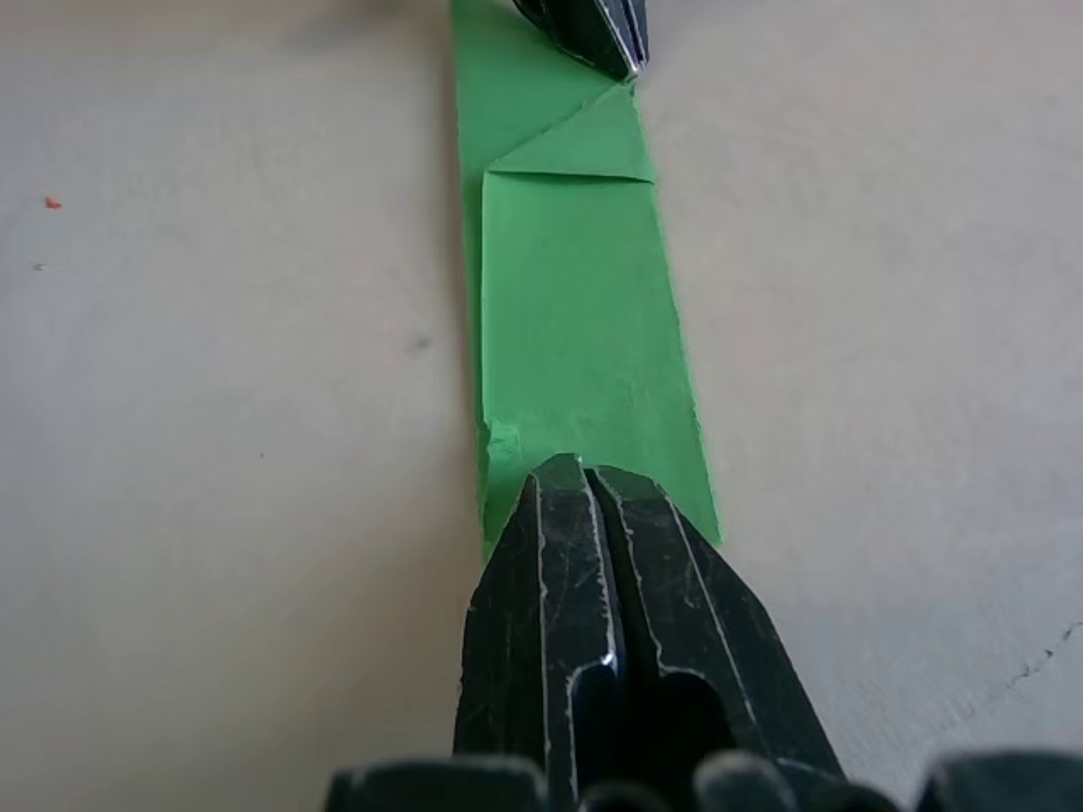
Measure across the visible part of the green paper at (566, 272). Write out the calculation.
Physical size ≈ 3.7 cm
Endpoints: (469, 278), (667, 266)
Apparent size = √((667 - 469)² + (278 - 266)²) = 198 px
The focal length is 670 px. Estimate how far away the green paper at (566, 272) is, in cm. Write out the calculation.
Distance from the camera = focal length · physical size / apparent size = 670 · 3.7 / 198 = 12.5 cm
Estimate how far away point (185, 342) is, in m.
0.125
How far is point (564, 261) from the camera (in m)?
0.125
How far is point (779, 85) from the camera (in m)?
0.139
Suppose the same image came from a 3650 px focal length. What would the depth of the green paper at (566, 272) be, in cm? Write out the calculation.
Distance from the camera = focal length · physical size / apparent size = 3650 · 3.7 / 198 = 68.2 cm
